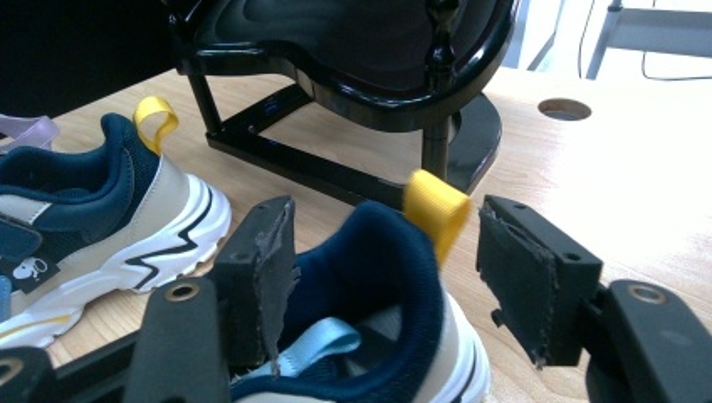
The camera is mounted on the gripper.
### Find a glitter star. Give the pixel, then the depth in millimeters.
I'd need a view that shows the glitter star, and this one doesn't.

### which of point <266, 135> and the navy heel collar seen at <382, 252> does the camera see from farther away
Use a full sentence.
Checking point <266, 135> against the navy heel collar seen at <382, 252>, the farther from the camera turns out to be point <266, 135>.

